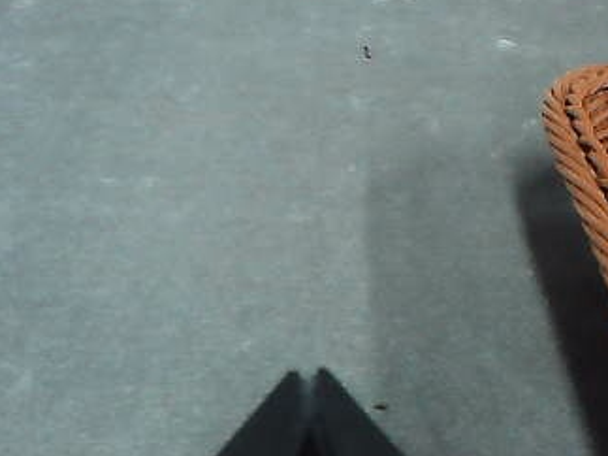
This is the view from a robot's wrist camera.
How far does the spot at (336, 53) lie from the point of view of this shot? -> 0.475 metres
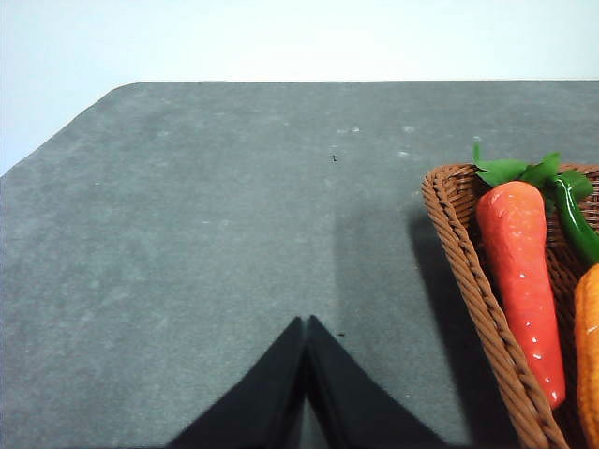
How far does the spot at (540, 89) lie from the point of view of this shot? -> 0.658 metres
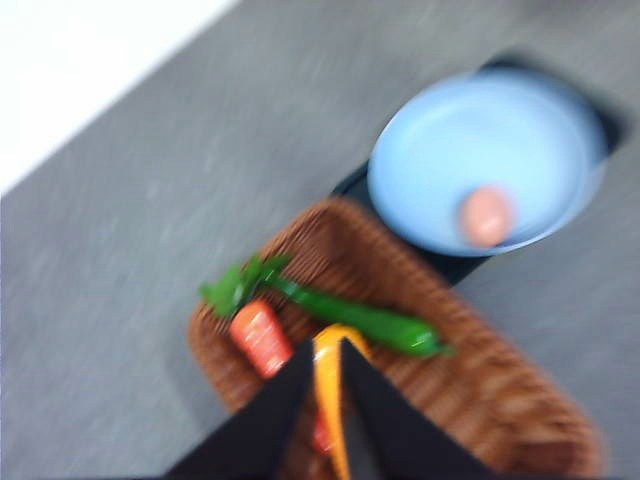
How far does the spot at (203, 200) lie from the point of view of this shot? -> 0.550 metres
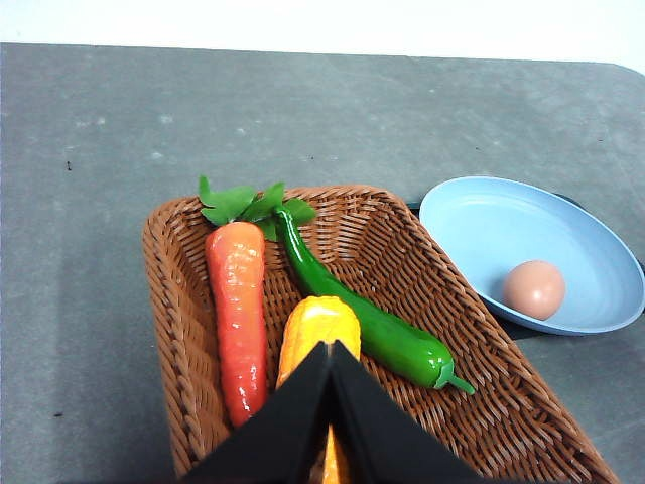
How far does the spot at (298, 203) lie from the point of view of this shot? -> 0.340 metres
